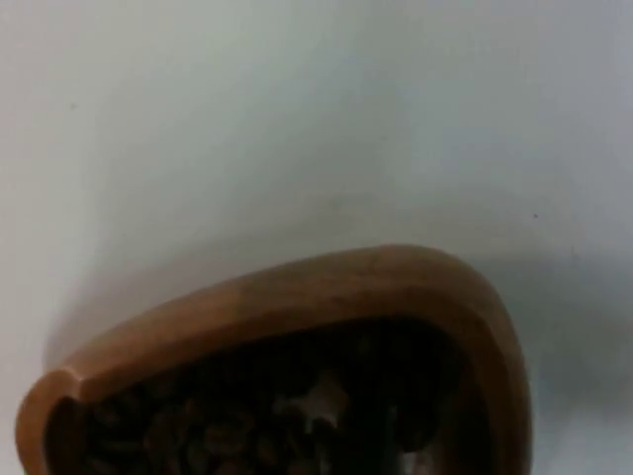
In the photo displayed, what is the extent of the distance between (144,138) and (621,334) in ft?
0.345

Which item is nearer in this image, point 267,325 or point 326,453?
point 267,325

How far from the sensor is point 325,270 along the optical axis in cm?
11.1

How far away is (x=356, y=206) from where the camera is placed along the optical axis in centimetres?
12.2

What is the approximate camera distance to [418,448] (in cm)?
12.4

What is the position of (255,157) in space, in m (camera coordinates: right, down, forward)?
(-0.012, -0.019, 0.121)

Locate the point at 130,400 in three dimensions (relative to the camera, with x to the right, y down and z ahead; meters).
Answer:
(-0.036, 0.029, 0.119)

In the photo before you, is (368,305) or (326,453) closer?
(368,305)

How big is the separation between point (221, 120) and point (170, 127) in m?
0.010

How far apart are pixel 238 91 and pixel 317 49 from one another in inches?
0.68

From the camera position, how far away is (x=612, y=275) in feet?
0.405

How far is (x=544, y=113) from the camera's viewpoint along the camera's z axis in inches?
4.63

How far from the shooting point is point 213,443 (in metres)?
0.127

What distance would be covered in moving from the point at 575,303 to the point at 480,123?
4.2 cm

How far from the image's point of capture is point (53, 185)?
0.403 ft

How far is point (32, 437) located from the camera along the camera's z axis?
4.68 inches

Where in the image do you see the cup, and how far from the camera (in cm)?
(298, 298), 10.9 cm
